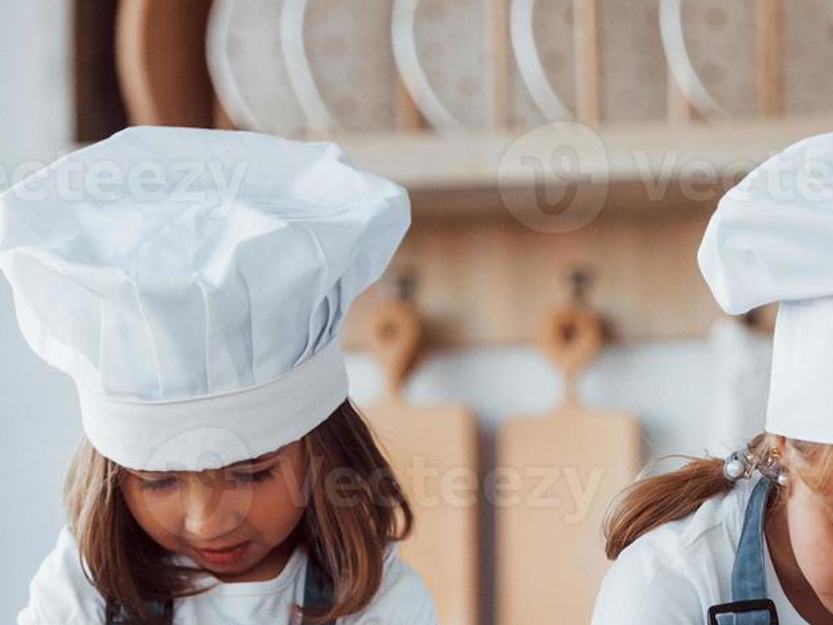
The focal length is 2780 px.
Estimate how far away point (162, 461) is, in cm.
199.4
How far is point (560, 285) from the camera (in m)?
3.230
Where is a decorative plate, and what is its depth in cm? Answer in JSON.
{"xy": [342, 34], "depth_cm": 303.5}
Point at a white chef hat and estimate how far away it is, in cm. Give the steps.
Position in the image: (198, 285)
Endpoints: (16, 308), (389, 257)
Size in the image = sqrt((389 - 16)^2 + (308 - 257)^2) = 376 px
Actual size: about 26.7 cm
Depth = focal length * actual size / size in the image = 2780 * 26.7 / 376 = 197.4 cm
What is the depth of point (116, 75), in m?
3.124
